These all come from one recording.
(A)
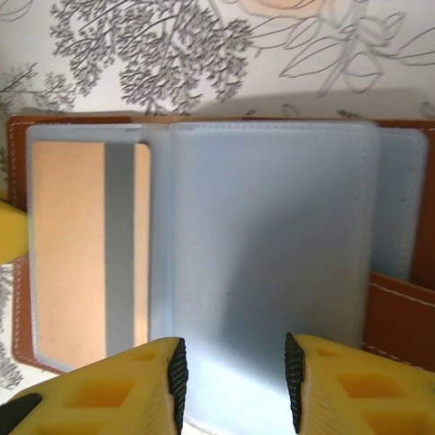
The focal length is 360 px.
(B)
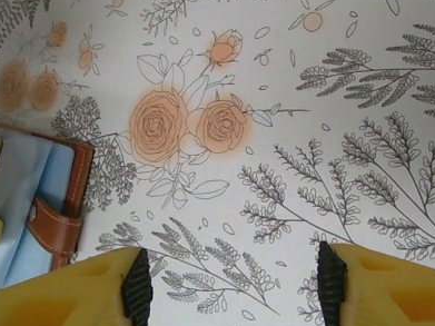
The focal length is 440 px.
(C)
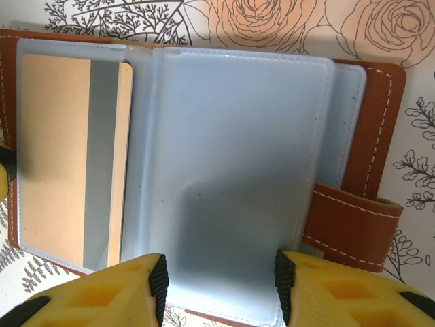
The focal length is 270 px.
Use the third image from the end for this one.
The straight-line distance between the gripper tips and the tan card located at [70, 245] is 7.5 centimetres.
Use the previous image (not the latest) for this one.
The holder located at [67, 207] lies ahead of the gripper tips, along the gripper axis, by 13.0 centimetres.
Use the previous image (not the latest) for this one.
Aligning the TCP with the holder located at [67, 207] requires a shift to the left.
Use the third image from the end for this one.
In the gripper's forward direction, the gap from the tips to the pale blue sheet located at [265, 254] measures 1.3 centimetres.
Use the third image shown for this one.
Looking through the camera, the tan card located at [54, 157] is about 11.0 centimetres away.
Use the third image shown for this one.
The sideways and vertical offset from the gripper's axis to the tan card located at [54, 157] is 7.0 centimetres left and 2.8 centimetres up.
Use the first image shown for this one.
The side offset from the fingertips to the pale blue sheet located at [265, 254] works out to 0.8 centimetres right.
